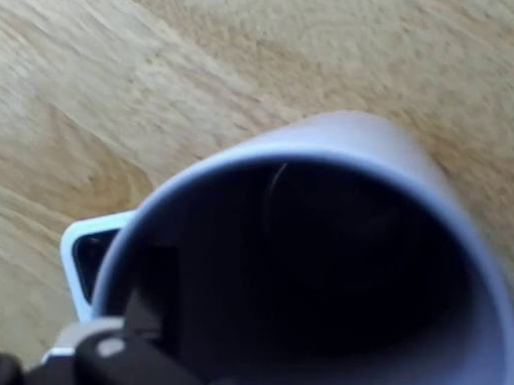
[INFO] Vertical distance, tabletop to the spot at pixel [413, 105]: 0.0 cm
